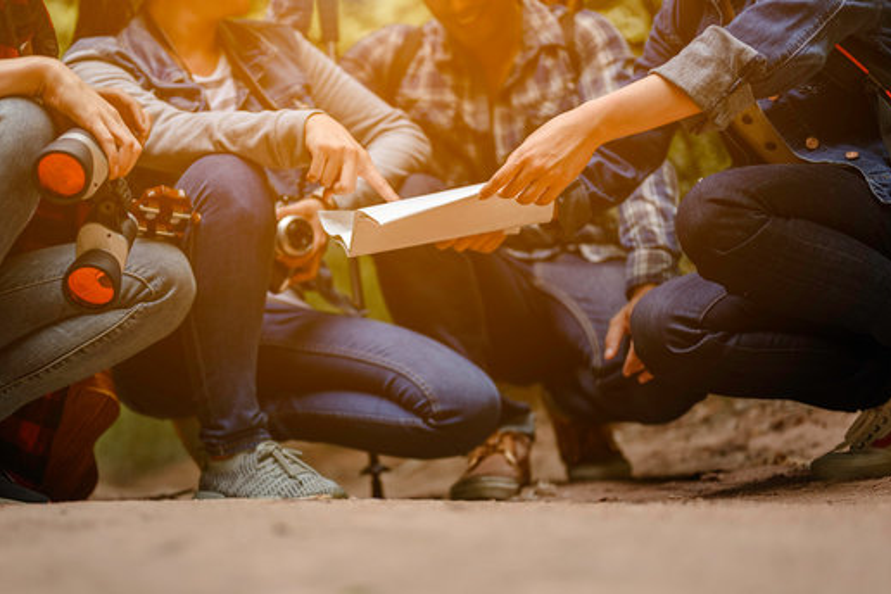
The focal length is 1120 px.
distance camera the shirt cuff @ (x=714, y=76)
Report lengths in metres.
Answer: 1.198 m
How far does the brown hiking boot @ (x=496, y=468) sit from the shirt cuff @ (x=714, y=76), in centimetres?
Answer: 62.7 cm
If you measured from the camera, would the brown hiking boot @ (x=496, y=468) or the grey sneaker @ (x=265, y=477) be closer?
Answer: The grey sneaker
